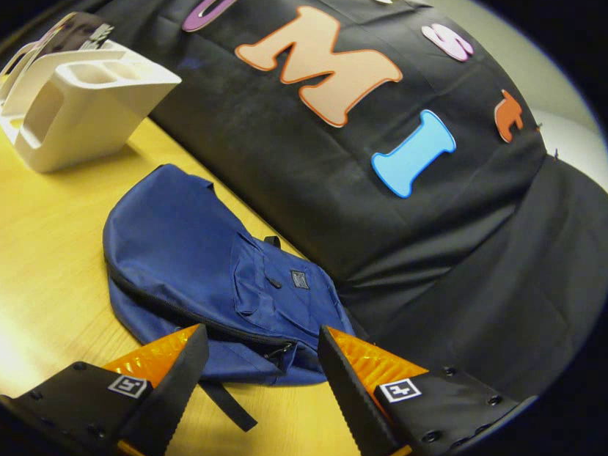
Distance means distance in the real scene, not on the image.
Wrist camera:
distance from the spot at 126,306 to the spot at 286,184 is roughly 54.0 centimetres
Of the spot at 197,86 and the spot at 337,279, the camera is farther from the spot at 337,279.
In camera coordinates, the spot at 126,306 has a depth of 14.9 centimetres.
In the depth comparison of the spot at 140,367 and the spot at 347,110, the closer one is the spot at 140,367.
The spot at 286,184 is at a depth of 63.4 centimetres.
